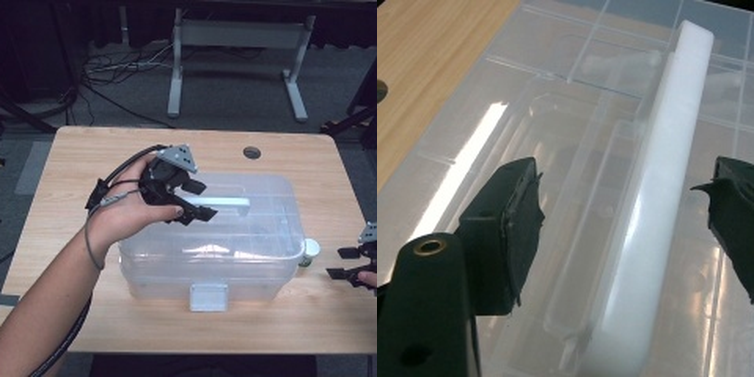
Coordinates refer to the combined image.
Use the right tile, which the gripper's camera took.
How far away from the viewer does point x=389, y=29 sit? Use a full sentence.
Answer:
In this image, the depth of point x=389, y=29 is roughly 47.8 cm.
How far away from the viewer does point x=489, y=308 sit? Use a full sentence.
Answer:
In this image, the depth of point x=489, y=308 is roughly 8.4 cm.
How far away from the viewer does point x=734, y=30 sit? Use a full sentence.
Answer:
In this image, the depth of point x=734, y=30 is roughly 34.6 cm.
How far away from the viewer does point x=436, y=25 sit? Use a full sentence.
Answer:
In this image, the depth of point x=436, y=25 is roughly 48.0 cm.
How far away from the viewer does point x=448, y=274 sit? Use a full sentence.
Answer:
In this image, the depth of point x=448, y=274 is roughly 6.8 cm.
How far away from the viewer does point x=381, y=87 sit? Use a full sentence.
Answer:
In this image, the depth of point x=381, y=87 is roughly 42.9 cm.
